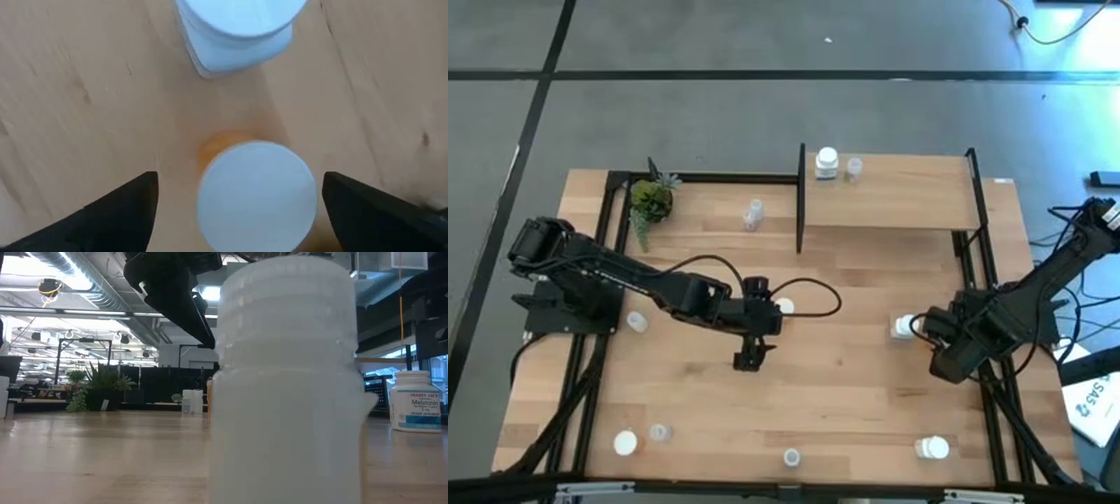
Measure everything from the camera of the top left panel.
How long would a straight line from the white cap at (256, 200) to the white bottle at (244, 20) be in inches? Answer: 2.2 in
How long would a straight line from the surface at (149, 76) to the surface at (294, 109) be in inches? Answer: 3.3 in
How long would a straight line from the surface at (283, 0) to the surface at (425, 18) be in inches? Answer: 5.5 in
